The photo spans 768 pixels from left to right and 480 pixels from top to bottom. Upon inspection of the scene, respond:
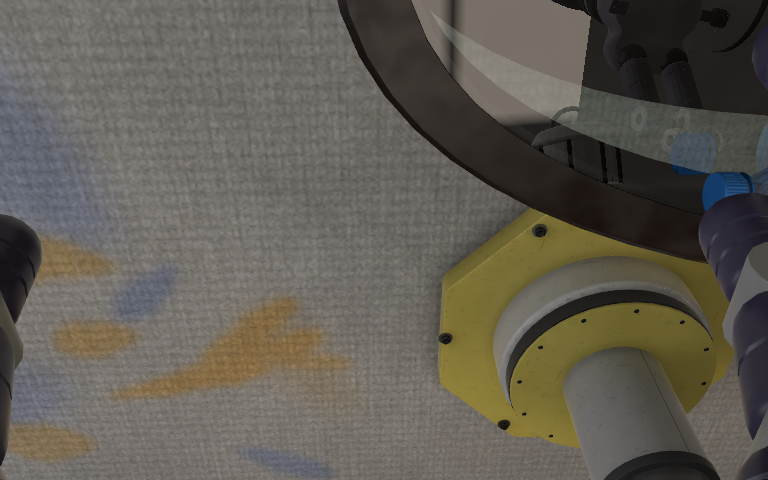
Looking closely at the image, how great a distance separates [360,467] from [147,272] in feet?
2.192

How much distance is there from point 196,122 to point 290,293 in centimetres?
35.9

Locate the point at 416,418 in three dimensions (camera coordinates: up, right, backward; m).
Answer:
(-0.378, 0.069, -1.442)

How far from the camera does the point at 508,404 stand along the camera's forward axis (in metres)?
1.359

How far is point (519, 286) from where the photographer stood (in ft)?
3.894

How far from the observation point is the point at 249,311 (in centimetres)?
125.9

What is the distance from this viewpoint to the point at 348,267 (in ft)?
3.964

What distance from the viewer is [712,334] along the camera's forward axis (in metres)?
1.268

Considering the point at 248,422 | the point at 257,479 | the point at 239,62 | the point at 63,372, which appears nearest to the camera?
the point at 239,62

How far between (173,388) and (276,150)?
0.586 meters

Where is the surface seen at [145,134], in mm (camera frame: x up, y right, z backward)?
(162, -367, -1049)

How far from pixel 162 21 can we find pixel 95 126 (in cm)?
20.5

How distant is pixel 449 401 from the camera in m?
1.416

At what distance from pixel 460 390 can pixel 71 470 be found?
34.71 inches

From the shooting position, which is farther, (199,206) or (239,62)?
(199,206)

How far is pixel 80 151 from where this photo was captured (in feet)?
3.483

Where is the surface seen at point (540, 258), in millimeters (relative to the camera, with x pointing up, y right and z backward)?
(-31, 265, -1154)

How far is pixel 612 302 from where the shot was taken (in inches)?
42.31

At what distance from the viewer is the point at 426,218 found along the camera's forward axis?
115.4cm

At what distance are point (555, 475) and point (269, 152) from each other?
1020 millimetres

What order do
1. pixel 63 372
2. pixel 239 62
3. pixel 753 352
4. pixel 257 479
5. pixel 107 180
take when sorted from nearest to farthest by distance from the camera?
pixel 753 352, pixel 239 62, pixel 107 180, pixel 63 372, pixel 257 479

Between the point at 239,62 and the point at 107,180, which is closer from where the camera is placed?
the point at 239,62

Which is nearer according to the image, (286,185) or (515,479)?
(286,185)
